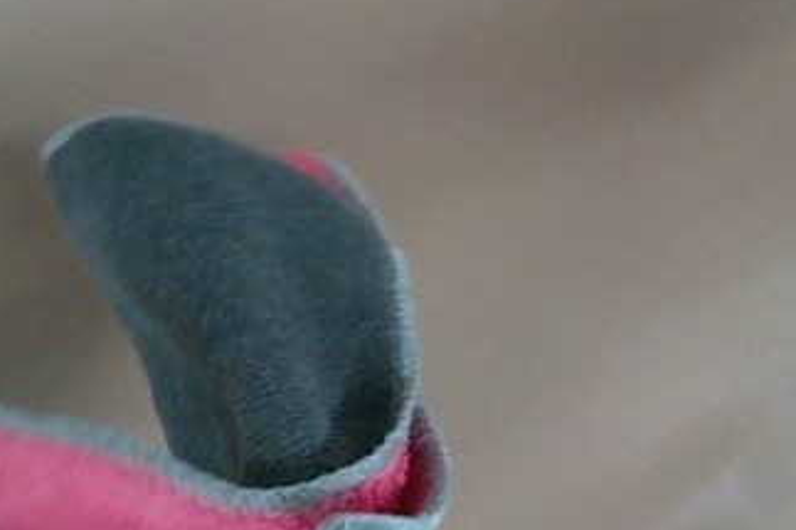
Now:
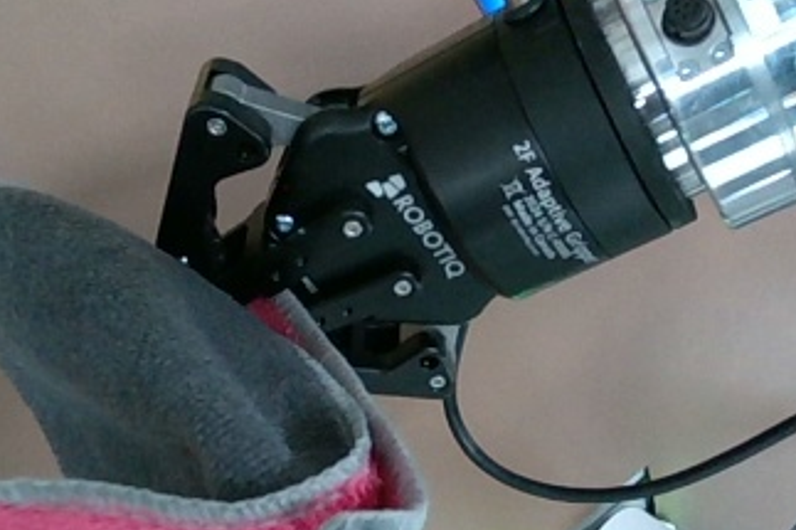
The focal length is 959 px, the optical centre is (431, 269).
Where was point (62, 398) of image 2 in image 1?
moved
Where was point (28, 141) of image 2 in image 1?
out of view
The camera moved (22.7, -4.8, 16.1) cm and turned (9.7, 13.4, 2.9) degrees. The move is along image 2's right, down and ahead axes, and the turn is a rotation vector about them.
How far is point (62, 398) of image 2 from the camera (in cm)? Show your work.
Same point in image 1: it moved, so can't triangulate
Estimated depth ≈ 21.8 cm
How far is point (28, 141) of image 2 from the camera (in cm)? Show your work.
Same point in image 1: out of view, so can't triangulate
Estimated depth ≈ 48.4 cm
